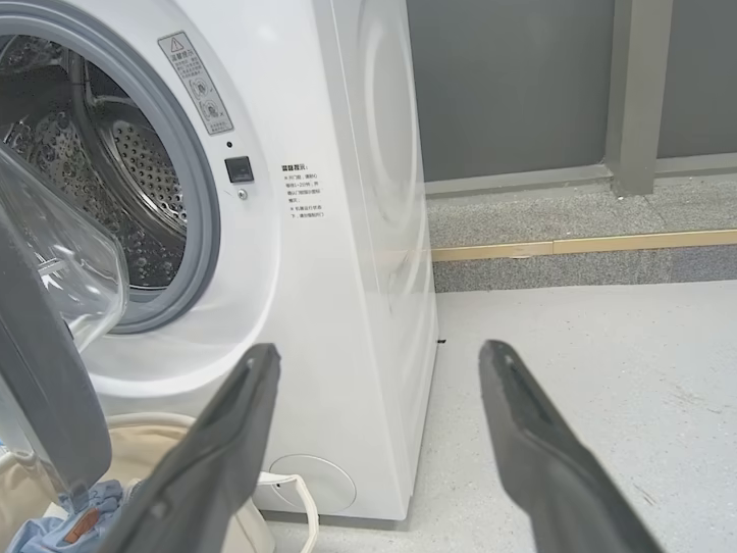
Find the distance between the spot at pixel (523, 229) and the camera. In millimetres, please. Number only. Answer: 1149
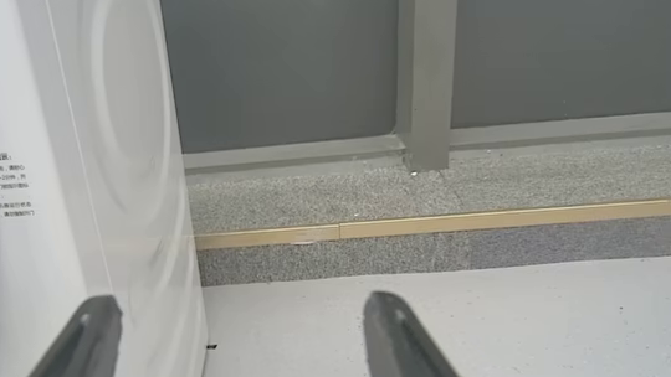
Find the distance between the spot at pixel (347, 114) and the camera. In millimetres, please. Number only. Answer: 1393
